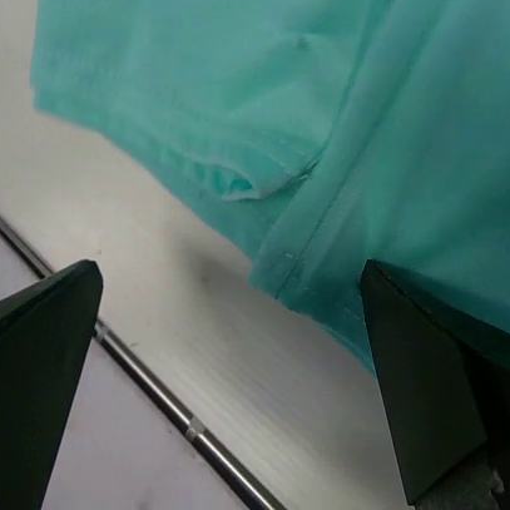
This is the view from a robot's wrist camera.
Does the fabric near [411, 89] lie left or right of the jaws?
=> For the fabric near [411, 89], it's right.
How far forward along the tool axis does the fabric near [411, 89] sit relative to the gripper's fingertips? Measure in mm.
=> About 22 millimeters, forward only.
